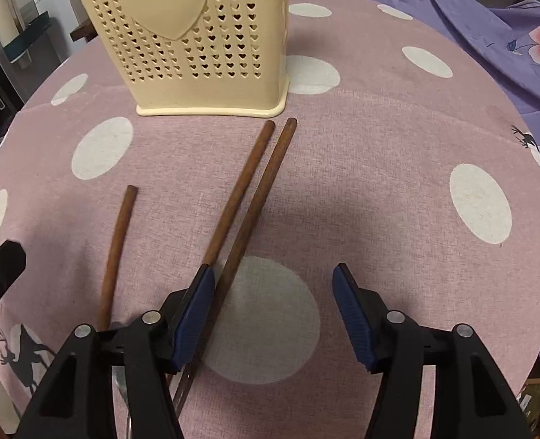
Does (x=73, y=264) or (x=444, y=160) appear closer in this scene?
(x=73, y=264)

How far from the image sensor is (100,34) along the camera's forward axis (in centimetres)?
10.8

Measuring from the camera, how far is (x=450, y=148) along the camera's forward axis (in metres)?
0.161

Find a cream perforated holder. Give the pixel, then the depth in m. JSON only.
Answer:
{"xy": [200, 34], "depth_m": 0.116}

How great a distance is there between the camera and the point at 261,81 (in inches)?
5.84

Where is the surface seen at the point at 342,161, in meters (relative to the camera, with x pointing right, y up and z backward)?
(0.048, 0.038, -0.158)

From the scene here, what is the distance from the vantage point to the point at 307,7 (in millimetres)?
282

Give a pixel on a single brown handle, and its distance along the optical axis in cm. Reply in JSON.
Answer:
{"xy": [117, 250], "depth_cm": 13.6}

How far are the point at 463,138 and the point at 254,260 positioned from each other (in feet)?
0.677

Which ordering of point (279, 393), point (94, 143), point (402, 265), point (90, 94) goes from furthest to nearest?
point (90, 94)
point (94, 143)
point (402, 265)
point (279, 393)

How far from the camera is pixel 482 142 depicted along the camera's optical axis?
164 millimetres

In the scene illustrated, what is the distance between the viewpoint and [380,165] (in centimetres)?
15.5

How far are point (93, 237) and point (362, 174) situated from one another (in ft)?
0.612

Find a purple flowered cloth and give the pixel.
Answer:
[538,62]

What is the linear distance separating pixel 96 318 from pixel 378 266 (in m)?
0.172

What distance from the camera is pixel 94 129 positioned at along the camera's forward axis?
18.7 centimetres

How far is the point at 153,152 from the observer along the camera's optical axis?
16.8cm

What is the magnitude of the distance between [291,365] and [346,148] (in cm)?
13.8

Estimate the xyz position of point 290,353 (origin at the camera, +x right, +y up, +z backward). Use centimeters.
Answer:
(1.0, -6.7, -11.3)
